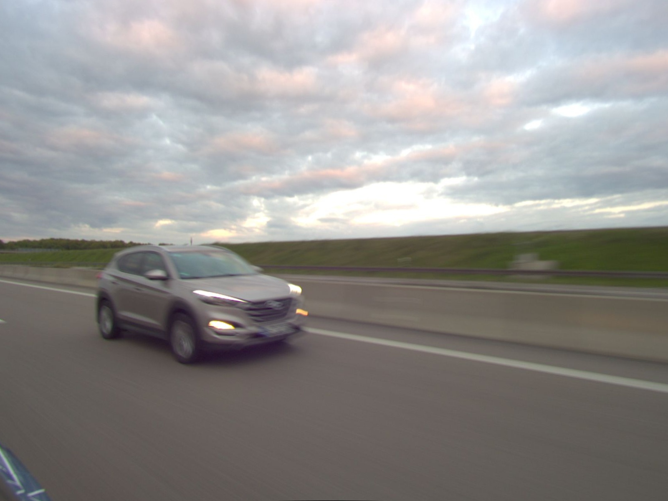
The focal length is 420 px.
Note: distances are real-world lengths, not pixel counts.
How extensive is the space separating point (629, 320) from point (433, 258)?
2787 cm

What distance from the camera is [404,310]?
8.11m

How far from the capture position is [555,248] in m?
27.8

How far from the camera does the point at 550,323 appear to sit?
252 inches

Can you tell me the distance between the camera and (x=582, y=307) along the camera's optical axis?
6140 millimetres

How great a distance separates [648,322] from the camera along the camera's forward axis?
5.60 metres

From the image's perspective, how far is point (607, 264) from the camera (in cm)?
2464

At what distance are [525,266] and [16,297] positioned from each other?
90.6 ft

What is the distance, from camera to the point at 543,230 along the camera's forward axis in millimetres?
30514

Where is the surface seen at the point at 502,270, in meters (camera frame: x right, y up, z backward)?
(11.39, -1.30, -28.07)

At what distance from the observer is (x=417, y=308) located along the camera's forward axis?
7.93 meters

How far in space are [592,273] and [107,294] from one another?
2219 cm

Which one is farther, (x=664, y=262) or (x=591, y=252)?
(x=591, y=252)

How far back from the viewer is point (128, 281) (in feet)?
27.0

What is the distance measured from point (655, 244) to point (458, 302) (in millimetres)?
24004

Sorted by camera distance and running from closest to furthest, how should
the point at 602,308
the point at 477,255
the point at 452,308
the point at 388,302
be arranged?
the point at 602,308
the point at 452,308
the point at 388,302
the point at 477,255

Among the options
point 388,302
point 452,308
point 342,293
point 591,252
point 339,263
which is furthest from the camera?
point 339,263

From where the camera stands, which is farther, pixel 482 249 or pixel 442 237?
pixel 442 237

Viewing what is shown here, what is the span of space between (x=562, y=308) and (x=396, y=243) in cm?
3172

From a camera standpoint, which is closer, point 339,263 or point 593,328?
point 593,328

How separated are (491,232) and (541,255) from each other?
6201 millimetres

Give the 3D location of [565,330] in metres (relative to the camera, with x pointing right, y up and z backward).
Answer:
(3.45, -1.16, -6.24)

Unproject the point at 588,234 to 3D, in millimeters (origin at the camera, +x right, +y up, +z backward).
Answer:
(17011, 1023, -27877)
